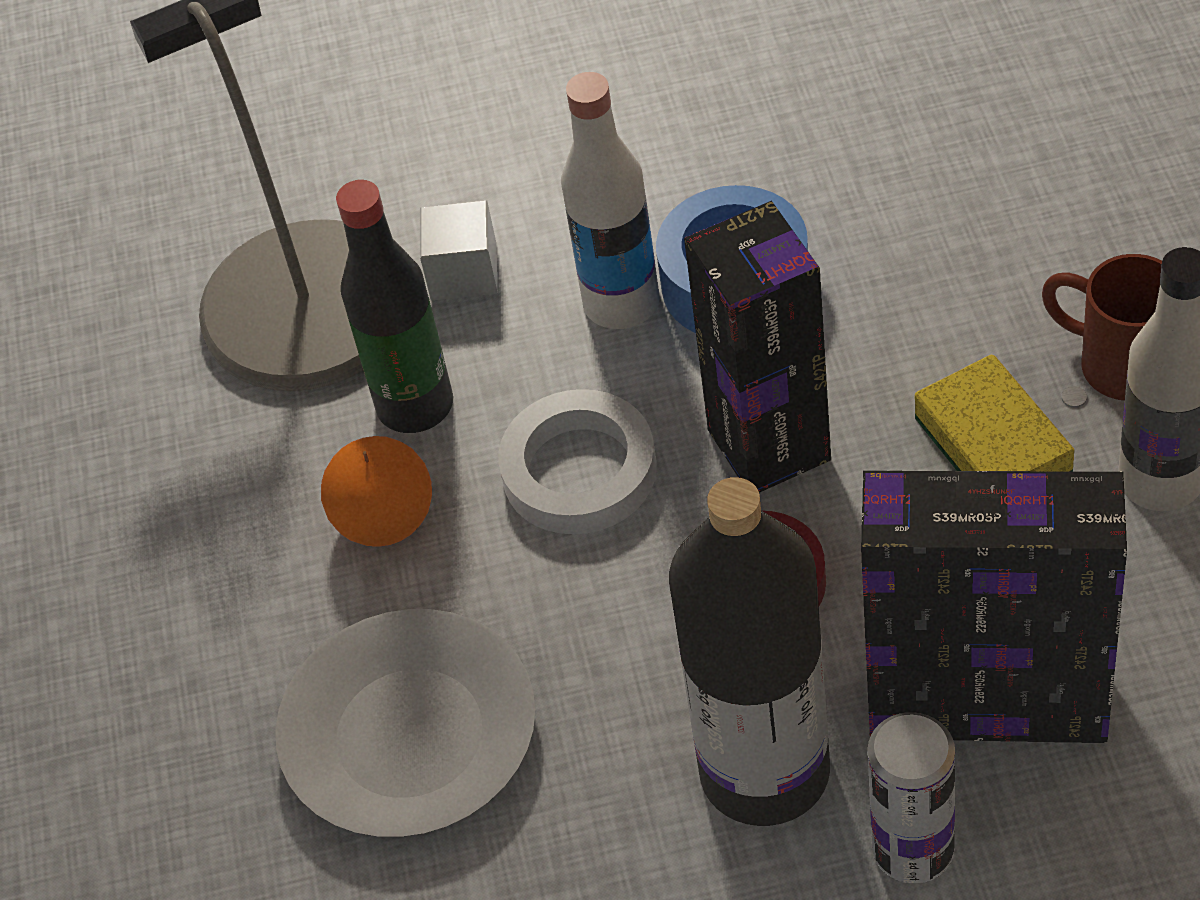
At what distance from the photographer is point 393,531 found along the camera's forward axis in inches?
70.41

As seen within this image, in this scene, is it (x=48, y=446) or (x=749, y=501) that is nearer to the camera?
(x=749, y=501)

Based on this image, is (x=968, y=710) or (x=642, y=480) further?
(x=642, y=480)

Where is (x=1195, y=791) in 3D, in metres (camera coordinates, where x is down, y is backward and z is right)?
(0.223, -1.639, 0.388)

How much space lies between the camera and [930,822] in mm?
1555

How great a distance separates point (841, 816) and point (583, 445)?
0.36m

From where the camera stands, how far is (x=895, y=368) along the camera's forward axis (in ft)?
6.15

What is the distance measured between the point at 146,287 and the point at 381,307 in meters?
0.31

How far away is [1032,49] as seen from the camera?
80.90 inches

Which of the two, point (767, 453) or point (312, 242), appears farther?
point (312, 242)

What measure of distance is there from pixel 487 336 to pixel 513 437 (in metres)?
0.12

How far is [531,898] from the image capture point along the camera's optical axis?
64.79 inches

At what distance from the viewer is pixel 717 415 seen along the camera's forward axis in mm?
1809

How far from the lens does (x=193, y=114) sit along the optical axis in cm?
211.7

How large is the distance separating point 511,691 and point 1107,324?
493 millimetres

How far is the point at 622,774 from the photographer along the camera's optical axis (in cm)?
169.3

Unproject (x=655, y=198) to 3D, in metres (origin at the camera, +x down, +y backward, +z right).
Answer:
(-0.200, -2.002, 0.044)
